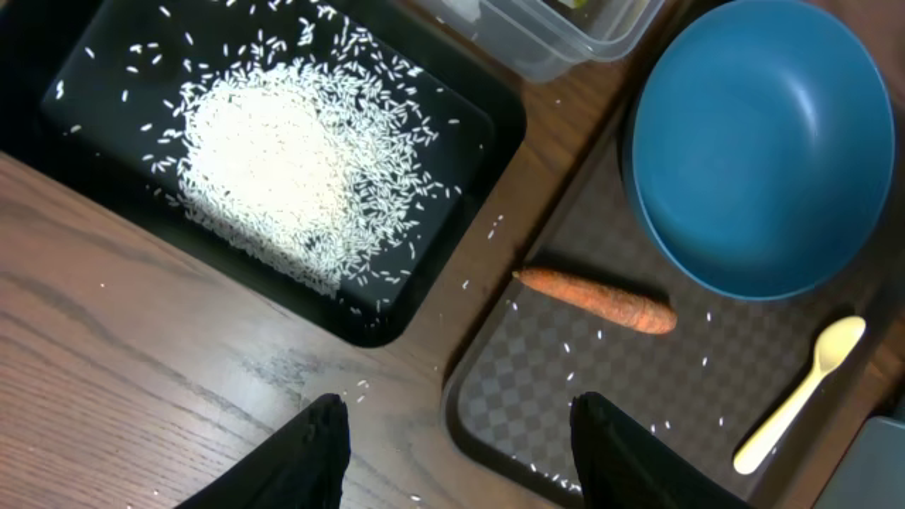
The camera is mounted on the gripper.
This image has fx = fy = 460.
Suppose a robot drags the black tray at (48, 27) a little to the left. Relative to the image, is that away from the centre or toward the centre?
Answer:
away from the centre
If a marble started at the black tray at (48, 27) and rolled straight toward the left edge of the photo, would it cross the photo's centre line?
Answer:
no
